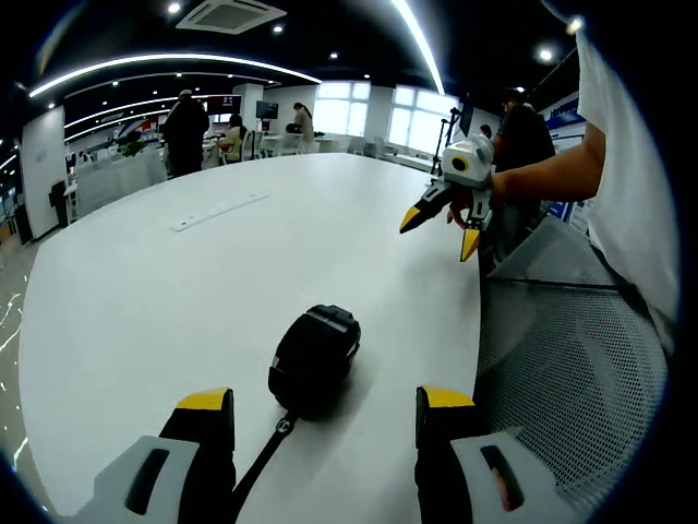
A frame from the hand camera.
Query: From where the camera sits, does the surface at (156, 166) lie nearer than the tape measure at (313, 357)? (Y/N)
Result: N
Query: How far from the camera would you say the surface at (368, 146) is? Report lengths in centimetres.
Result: Approximately 425.7 cm
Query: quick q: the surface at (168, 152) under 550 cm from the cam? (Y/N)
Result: Y
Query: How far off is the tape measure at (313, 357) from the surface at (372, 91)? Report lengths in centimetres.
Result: Approximately 636.2 cm
